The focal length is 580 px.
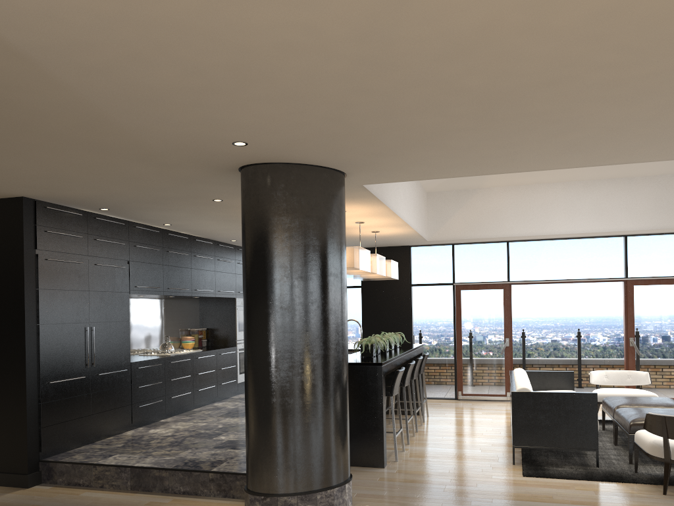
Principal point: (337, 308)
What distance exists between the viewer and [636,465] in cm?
549

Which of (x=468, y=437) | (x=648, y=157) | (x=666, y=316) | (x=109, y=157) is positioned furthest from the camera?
(x=666, y=316)

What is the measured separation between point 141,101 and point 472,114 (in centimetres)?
186

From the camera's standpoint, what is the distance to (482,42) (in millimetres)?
2473

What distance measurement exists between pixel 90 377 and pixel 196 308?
3633mm

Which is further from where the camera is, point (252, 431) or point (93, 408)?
point (93, 408)

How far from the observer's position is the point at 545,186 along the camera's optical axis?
30.2 ft

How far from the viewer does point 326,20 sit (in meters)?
2.26

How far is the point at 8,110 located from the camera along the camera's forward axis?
125 inches

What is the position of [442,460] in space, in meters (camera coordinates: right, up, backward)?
(1.11, -1.60, -6.13)

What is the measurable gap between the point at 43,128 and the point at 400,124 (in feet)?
7.06

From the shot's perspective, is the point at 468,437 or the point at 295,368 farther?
the point at 468,437

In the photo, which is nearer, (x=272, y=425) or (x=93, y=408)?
(x=272, y=425)

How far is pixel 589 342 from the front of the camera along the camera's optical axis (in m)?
11.3

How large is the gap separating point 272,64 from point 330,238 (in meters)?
2.04

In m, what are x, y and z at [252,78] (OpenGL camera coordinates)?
(-0.41, 1.11, -2.80)

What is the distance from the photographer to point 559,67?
2747mm

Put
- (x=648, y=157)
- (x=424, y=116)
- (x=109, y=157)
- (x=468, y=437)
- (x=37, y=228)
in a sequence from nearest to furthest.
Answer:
(x=424, y=116) < (x=109, y=157) < (x=648, y=157) < (x=37, y=228) < (x=468, y=437)

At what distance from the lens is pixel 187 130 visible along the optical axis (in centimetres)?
359

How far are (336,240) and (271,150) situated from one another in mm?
924

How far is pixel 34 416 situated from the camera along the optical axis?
554 cm

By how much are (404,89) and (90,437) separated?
16.7 feet

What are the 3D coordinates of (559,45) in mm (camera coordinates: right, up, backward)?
(963, 1139, -2513)
